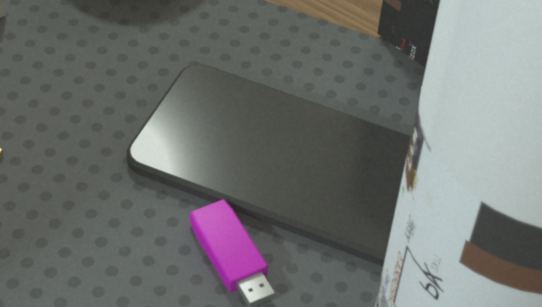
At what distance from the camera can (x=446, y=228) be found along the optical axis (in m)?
0.344

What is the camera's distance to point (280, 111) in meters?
0.543

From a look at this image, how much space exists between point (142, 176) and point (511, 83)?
264mm

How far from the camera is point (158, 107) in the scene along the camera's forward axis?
0.541 meters

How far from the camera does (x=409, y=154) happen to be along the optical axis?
14.32 inches

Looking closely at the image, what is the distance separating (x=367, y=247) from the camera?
49.3 centimetres

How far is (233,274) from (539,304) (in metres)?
0.165

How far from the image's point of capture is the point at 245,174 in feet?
1.693

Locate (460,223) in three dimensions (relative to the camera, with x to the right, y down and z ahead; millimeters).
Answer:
(57, 21, 337)

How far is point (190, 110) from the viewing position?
54.0 cm

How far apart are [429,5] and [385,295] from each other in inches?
7.42

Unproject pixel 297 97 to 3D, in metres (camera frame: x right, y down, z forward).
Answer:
(0.013, -0.027, 0.549)

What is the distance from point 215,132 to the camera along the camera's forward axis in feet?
1.745

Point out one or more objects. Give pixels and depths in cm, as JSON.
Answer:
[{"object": "phone", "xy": [275, 159], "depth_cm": 52.3}, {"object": "plug", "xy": [232, 252], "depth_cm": 48.6}]
